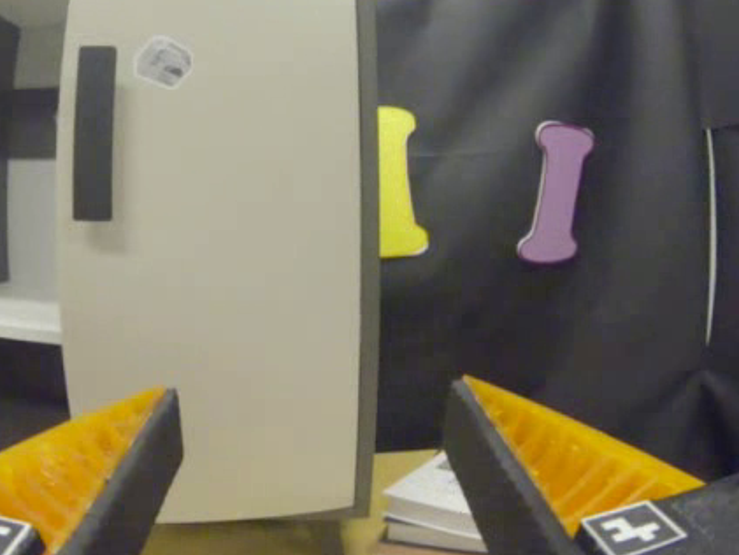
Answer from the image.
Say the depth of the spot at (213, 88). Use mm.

It's 446mm away.

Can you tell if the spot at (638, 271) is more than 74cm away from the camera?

Yes

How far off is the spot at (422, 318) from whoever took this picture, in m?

Its depth is about 1.032m.

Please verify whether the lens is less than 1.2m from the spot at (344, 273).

Yes

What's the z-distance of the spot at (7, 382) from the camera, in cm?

Maybe 73.1cm.

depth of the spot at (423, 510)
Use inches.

I'd estimate 25.4in.

